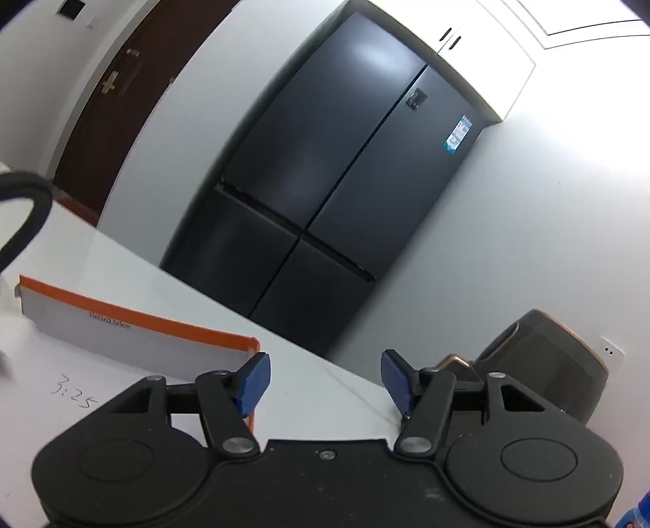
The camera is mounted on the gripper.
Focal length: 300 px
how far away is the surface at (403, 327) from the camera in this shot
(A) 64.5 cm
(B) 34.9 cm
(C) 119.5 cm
C

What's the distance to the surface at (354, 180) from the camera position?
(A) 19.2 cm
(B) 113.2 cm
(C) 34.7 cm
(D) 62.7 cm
B

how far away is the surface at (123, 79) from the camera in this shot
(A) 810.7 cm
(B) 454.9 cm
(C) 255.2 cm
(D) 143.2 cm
D

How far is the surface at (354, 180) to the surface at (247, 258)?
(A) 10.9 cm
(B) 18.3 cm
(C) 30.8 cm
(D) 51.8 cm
D

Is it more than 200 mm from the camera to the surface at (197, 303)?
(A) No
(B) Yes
B

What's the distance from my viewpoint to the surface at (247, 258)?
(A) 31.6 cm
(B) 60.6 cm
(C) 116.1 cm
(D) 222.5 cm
C

